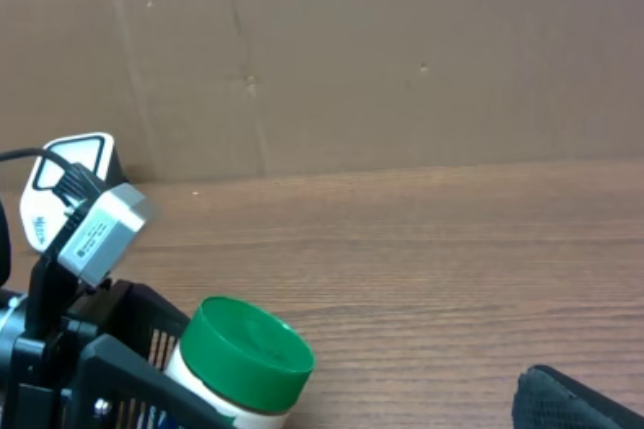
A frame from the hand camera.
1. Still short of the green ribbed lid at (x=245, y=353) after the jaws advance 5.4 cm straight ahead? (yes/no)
yes
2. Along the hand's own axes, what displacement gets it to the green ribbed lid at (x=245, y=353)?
left: 0.9 cm, down: 9.2 cm, forward: 11.6 cm
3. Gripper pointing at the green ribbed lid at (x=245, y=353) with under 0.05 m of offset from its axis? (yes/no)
no
